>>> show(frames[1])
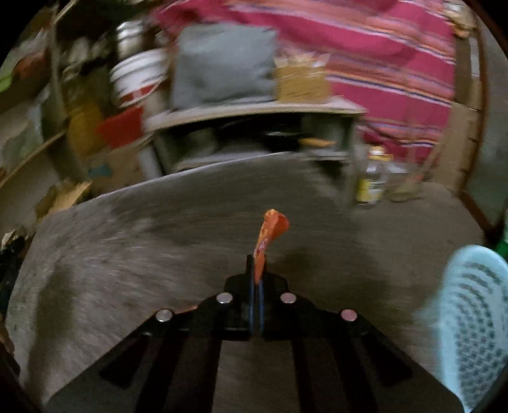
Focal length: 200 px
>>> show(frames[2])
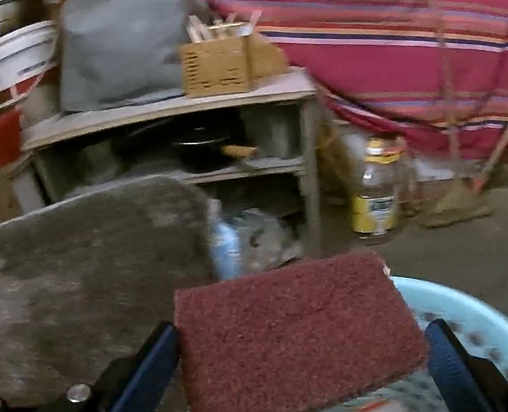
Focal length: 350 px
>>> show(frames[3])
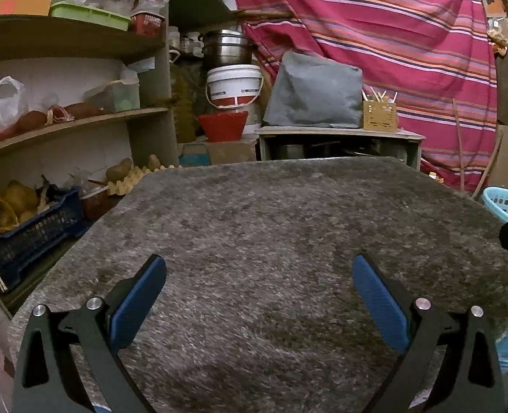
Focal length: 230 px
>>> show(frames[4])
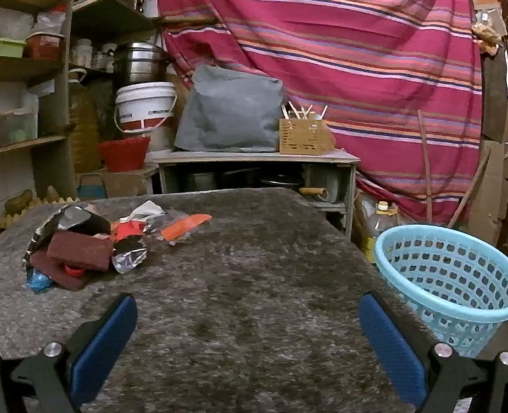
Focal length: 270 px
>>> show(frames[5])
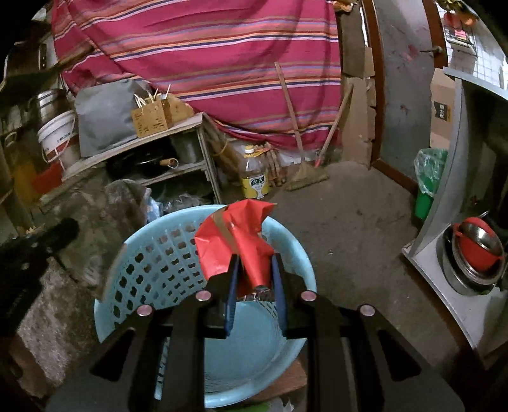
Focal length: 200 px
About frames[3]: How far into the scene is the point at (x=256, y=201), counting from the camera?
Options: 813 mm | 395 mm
395 mm
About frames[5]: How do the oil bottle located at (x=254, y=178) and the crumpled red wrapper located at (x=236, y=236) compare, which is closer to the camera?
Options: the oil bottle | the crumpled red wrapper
the crumpled red wrapper
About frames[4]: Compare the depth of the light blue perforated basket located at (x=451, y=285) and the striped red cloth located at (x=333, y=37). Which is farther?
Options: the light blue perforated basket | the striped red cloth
the striped red cloth
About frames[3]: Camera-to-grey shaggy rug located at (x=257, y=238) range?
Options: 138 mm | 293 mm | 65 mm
293 mm
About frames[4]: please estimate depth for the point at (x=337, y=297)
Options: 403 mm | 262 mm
262 mm
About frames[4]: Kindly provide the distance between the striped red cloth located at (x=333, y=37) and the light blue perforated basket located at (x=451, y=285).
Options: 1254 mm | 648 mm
1254 mm
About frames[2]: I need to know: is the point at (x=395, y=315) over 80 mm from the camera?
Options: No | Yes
Yes
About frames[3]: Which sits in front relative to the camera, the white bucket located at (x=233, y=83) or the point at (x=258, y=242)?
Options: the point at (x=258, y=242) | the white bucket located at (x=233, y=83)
the point at (x=258, y=242)
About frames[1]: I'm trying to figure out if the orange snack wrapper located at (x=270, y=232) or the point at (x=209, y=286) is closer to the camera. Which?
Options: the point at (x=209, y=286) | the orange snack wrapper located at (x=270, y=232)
the orange snack wrapper located at (x=270, y=232)
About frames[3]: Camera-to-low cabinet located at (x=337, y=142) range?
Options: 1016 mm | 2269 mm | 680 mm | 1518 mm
1016 mm
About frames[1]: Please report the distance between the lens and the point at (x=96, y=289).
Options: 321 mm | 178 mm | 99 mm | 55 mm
178 mm
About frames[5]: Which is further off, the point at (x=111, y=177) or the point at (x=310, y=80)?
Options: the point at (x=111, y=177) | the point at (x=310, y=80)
the point at (x=310, y=80)
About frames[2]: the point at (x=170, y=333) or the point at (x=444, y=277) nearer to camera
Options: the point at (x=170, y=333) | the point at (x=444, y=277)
the point at (x=170, y=333)
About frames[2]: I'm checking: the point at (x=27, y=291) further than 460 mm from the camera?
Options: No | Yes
No
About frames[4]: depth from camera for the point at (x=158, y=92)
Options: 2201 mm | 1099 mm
1099 mm
